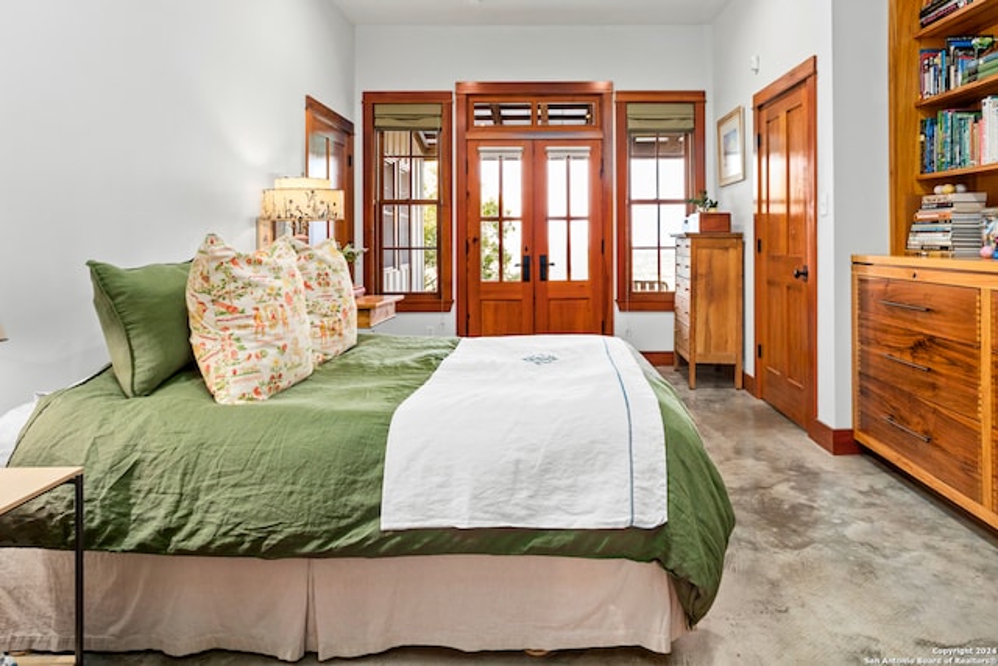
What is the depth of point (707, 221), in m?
5.578
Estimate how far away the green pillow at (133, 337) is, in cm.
202.3
